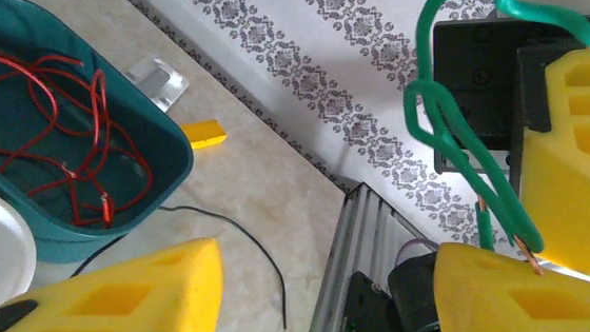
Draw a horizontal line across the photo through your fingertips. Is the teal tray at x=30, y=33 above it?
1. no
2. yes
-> 2. yes
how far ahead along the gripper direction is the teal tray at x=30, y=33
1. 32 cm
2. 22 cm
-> 1. 32 cm
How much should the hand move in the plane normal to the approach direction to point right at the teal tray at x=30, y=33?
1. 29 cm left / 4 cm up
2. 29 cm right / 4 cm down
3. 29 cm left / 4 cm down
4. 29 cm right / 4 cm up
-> 3. 29 cm left / 4 cm down
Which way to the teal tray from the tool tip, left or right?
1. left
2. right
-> 1. left
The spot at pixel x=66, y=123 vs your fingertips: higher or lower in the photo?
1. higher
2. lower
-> 1. higher
